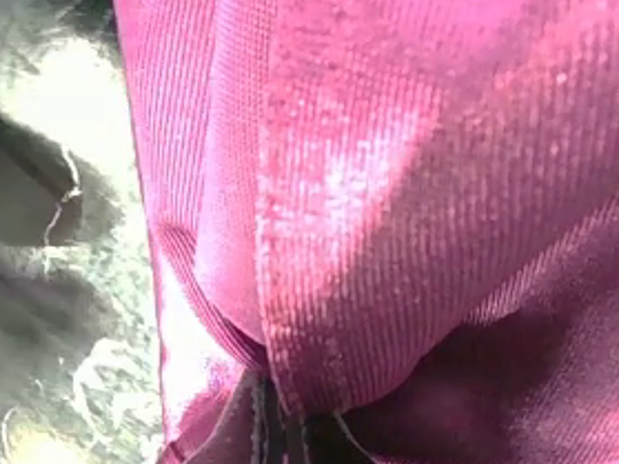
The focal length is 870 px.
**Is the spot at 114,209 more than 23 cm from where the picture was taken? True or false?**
False

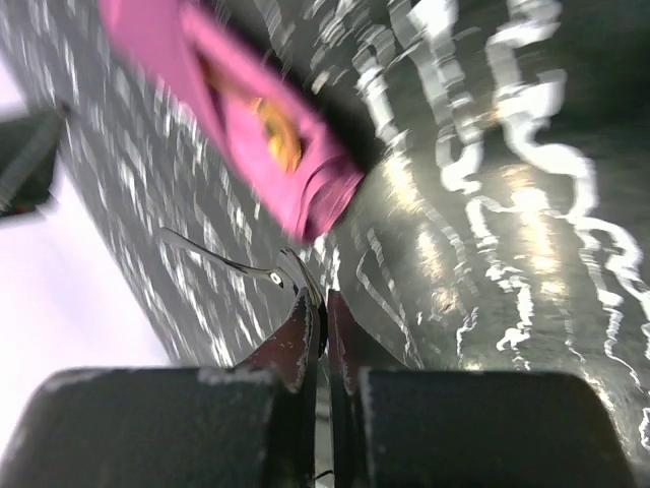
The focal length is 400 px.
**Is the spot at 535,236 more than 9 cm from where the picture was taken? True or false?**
True

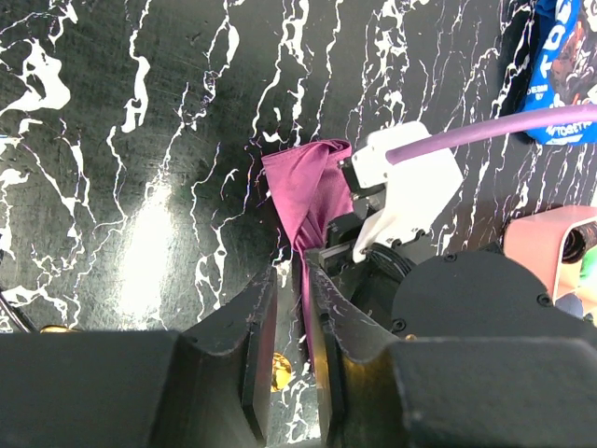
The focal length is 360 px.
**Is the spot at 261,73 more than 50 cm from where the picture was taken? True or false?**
False

